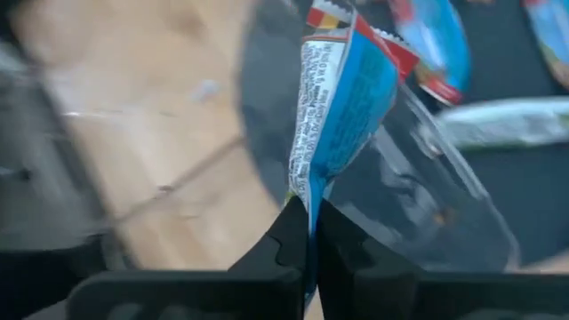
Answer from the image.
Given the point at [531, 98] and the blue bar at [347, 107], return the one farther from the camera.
The point at [531, 98]
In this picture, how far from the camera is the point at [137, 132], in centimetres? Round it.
37 centimetres
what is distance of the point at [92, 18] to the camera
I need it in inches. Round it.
16 inches
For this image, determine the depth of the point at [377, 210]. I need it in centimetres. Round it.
28 centimetres
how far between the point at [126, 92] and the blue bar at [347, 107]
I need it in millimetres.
372 millimetres
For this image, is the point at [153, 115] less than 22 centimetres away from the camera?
No
